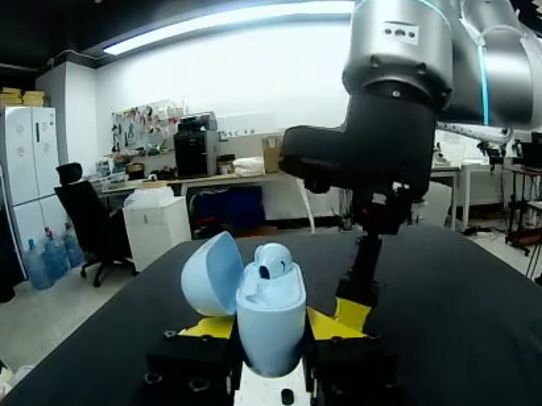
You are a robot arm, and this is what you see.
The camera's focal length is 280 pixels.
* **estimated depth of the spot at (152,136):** 318 centimeters
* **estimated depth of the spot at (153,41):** 293 centimeters
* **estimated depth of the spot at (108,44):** 269 centimeters
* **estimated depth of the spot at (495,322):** 23 centimeters
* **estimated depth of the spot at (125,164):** 327 centimeters
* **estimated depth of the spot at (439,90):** 17 centimeters
